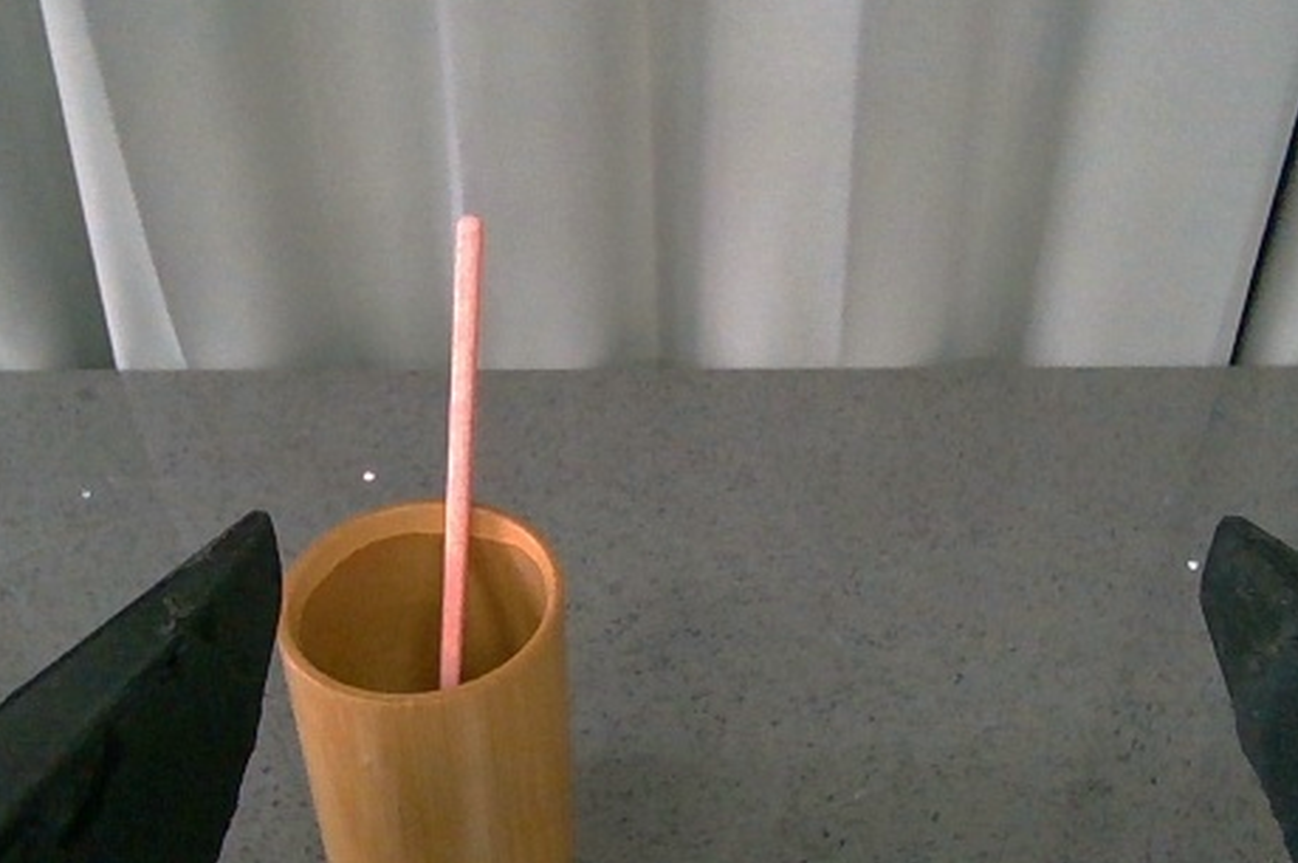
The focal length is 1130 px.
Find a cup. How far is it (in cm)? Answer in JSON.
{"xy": [441, 785], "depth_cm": 30.2}
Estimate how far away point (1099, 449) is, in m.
0.580
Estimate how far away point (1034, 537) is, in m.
0.523
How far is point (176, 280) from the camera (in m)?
0.625
